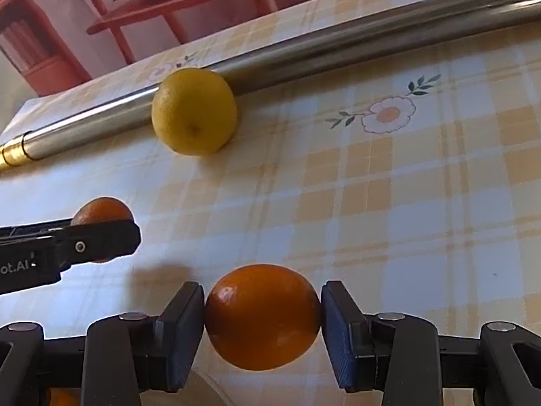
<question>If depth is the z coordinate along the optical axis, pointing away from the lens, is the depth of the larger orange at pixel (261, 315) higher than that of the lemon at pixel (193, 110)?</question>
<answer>No</answer>
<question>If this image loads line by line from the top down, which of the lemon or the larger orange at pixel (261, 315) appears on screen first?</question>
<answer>The lemon</answer>
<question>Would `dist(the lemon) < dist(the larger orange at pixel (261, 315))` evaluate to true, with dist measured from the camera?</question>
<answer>No</answer>
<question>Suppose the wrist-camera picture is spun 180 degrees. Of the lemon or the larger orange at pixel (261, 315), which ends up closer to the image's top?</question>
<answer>The larger orange</answer>
